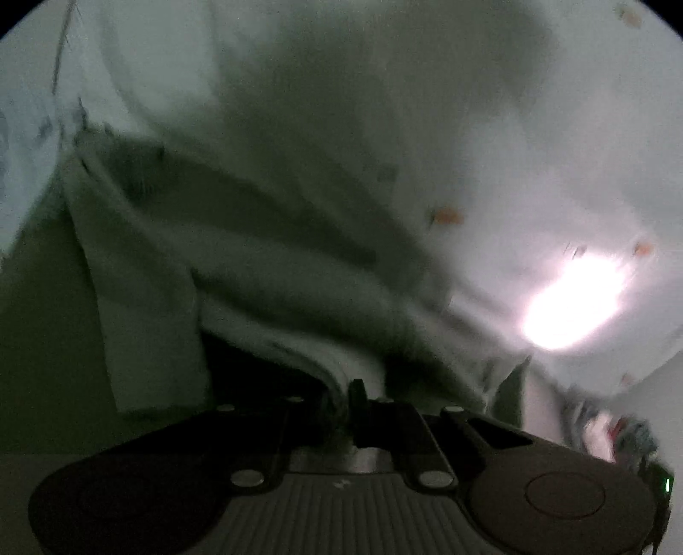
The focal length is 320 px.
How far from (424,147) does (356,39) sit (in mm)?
181

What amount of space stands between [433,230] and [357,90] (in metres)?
0.240

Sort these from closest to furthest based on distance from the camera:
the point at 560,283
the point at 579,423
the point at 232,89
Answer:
the point at 232,89
the point at 560,283
the point at 579,423

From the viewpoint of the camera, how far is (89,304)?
214 millimetres

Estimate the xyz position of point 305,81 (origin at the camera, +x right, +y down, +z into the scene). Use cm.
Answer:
(-4.9, -31.8, 36.2)

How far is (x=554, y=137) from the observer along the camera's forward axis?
0.338 m

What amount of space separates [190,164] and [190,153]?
0.126 ft

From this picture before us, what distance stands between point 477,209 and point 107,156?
0.520 m

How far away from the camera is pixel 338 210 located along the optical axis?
0.492 meters

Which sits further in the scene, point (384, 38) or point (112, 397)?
point (384, 38)

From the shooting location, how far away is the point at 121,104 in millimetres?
364

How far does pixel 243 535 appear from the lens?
0.043 metres

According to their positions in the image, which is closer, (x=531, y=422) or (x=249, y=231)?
(x=249, y=231)

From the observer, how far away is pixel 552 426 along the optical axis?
21.42 inches

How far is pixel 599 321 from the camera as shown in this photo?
51.1 cm

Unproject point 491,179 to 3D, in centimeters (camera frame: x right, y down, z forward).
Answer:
(21.8, -18.7, 39.8)

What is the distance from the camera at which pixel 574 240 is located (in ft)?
1.388

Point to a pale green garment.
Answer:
(255,255)
